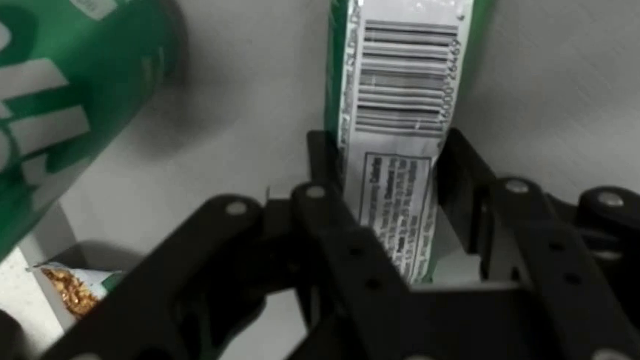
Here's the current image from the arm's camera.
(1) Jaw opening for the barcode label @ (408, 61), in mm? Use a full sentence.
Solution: For the barcode label @ (408, 61), the width is 26 mm.
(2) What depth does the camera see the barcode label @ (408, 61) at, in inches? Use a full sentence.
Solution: The barcode label @ (408, 61) sits 5.6 in from the camera.
